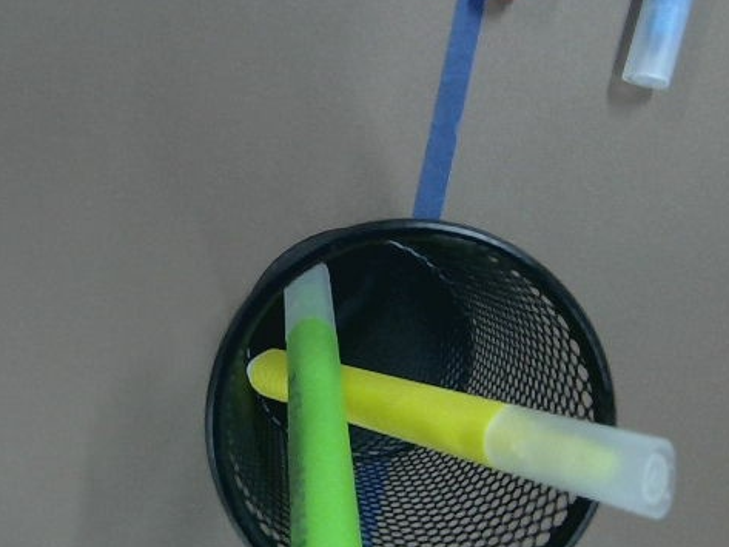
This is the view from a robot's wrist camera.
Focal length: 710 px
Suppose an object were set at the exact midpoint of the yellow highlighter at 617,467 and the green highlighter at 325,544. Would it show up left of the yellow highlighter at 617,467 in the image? yes
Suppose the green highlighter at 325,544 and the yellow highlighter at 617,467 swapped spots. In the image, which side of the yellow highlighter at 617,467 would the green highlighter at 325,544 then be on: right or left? right
